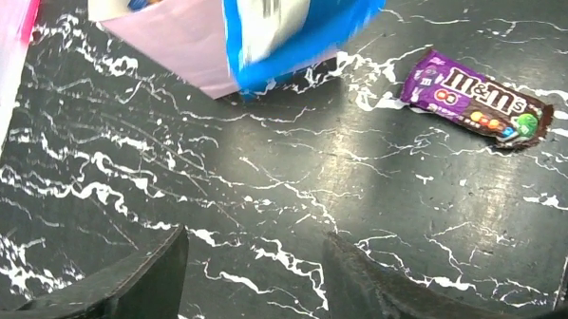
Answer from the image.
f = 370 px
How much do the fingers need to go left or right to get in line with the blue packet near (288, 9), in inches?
Right by 0.5 inches

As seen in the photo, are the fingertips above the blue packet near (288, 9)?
Nope

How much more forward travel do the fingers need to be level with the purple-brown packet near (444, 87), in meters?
0.216 meters

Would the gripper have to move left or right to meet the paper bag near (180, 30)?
Left

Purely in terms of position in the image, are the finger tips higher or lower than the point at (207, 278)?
Higher

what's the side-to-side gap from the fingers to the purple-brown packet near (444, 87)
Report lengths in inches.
Right by 6.9 inches

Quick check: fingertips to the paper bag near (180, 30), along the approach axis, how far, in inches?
7.3 inches

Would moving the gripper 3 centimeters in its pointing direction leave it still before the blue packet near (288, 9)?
Yep

